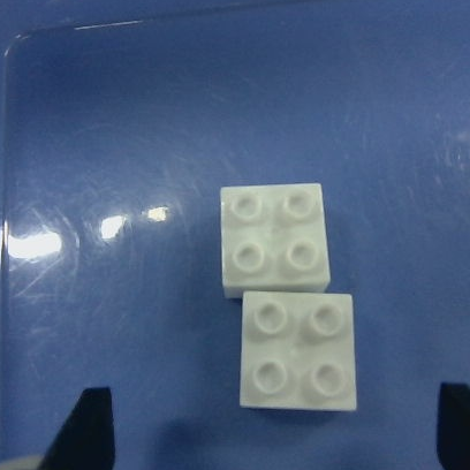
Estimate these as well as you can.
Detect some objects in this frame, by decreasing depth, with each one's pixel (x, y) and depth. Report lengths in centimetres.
- white toy brick: [273, 237]; 16.5 cm
- white toy brick: [298, 349]; 15.5 cm

